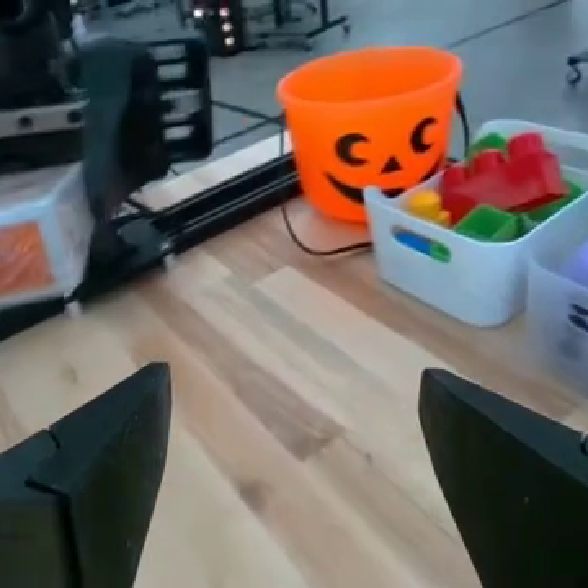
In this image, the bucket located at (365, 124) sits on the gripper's right.
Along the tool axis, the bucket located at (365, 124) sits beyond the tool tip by 39.4 cm.
